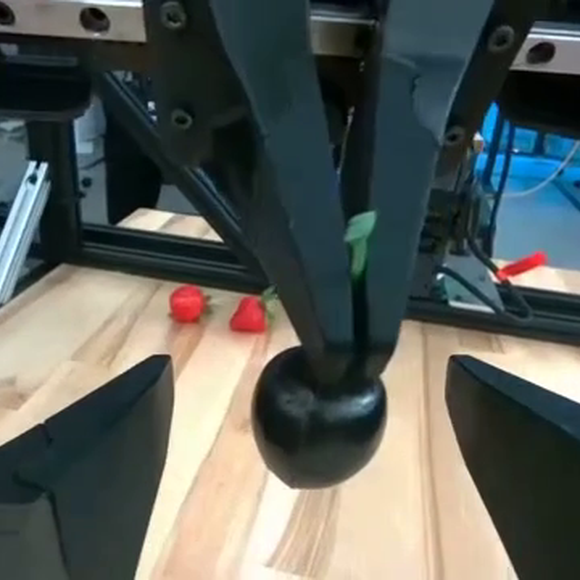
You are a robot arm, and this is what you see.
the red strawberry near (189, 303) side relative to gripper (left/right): left
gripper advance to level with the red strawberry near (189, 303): 328 millimeters
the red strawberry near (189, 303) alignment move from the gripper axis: 85 millimeters to the left; 120 millimeters down
